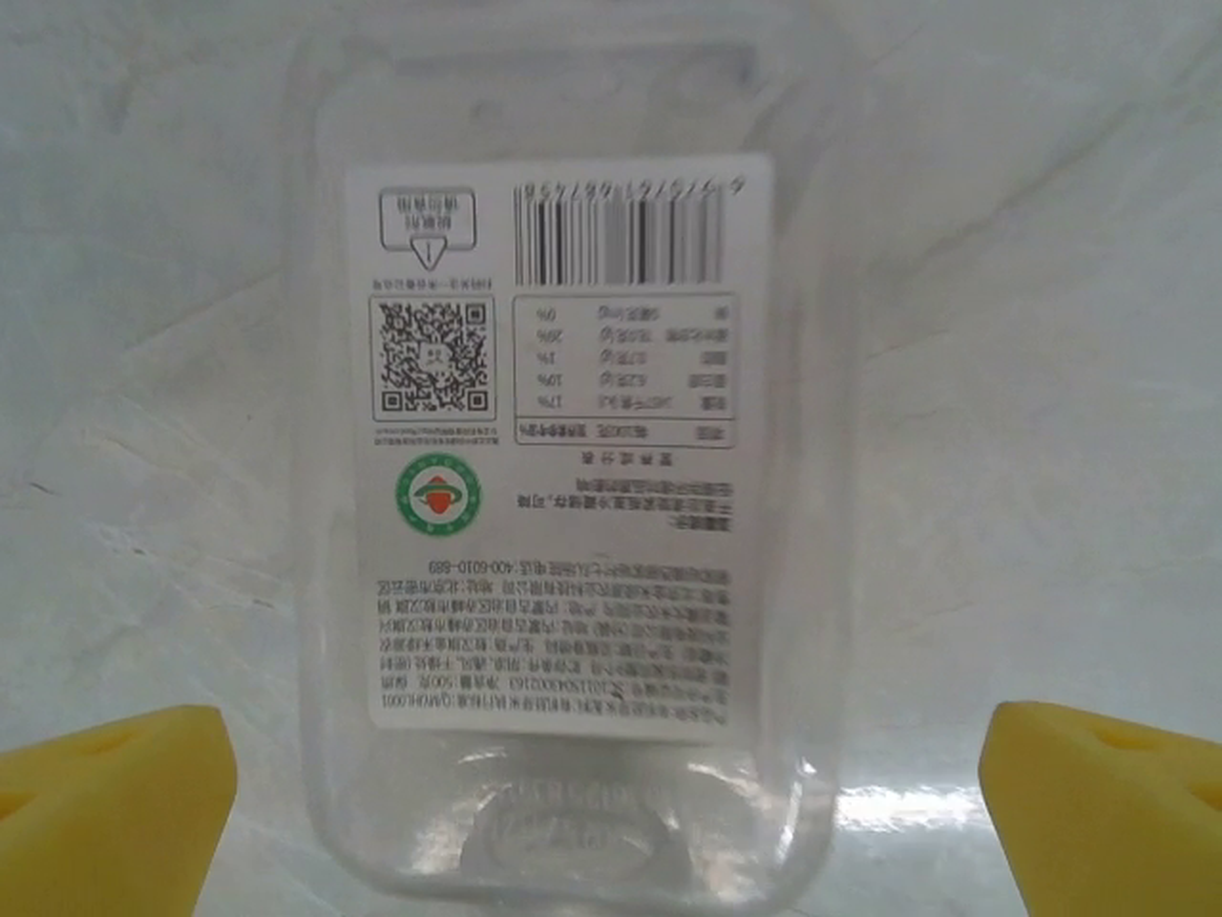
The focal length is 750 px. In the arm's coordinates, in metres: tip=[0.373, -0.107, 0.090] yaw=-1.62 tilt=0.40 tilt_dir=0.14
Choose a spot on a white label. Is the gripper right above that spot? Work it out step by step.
White label: at (587, 610)
Spot straight below the gripper: (629, 602)
Error right in the image ≈ -0.009 m
Error up in the image ≈ -0.001 m
Image right, in the arm's axes = (cos(yaw), sin(yaw)) = (cos(-1.62), sin(-1.62)) = (-0.049, -0.999)
Image up, in the arm's axes = (-sin(yaw), cos(yaw)) = (0.999, -0.049)
Move = error right * image right + error up * image up = -0.009 * (-0.049, -0.999) + (-0.001) * (0.999, -0.049) = (-0.001, 0.009) m
New position = tip + move = (0.373, -0.107) + (-0.001, 0.009) = (0.372, -0.098) m
Distance to move = sqrt((-0.001)^2 + 0.009^2) = 0.009 m
Lined up (within 0.02 m)? 0.009 < 0.02, so yes
